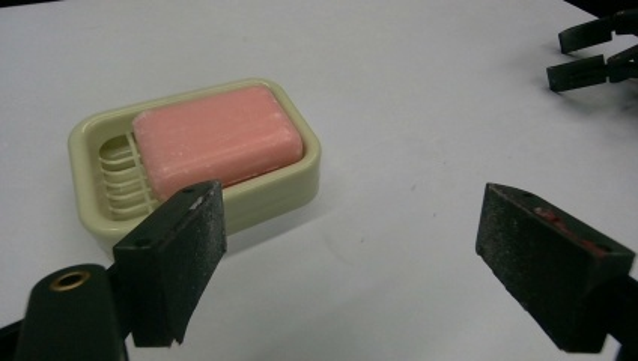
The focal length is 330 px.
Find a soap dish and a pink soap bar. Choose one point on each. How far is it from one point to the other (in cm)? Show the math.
Soap dish: pixel (116, 199), depth ≈ 16.5 cm
Pink soap bar: pixel (224, 137), depth ≈ 16.4 cm
Gap across the image ≈ 6.4 cm
Depth gap = 16.5 − 16.4 = 0.1 cm
Straight-line distance = √(gap across the image² + depth gap²) = √(6.4² + 0.1²) = 6.4 cm
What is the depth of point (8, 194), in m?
0.180
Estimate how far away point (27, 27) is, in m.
0.270
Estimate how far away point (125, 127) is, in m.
0.187
